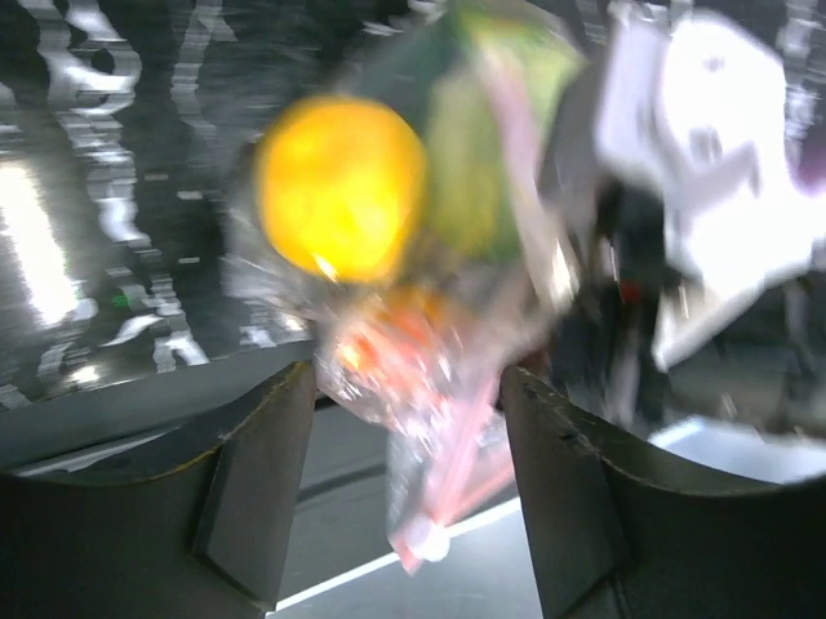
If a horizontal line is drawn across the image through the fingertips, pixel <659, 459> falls below it.
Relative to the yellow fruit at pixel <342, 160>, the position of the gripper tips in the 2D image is lower.
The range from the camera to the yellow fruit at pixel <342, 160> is 19.0 centimetres.
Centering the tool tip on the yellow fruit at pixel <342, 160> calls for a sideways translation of 2.6 centimetres left.
